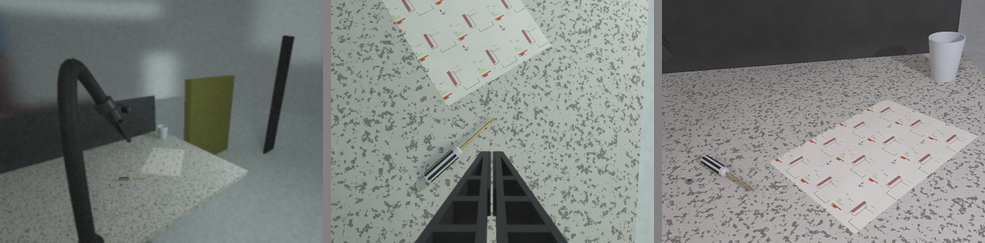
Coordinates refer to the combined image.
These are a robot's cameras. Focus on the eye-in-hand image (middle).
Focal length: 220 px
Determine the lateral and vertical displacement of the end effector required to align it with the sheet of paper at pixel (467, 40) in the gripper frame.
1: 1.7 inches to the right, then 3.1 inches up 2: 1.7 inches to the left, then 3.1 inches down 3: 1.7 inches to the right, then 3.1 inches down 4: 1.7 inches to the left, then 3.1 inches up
4
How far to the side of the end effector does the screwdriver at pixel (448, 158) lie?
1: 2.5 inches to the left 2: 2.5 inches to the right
1
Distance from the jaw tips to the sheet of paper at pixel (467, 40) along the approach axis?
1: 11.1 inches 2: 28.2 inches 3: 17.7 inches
1
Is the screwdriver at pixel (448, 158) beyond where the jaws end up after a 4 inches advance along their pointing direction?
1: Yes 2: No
1
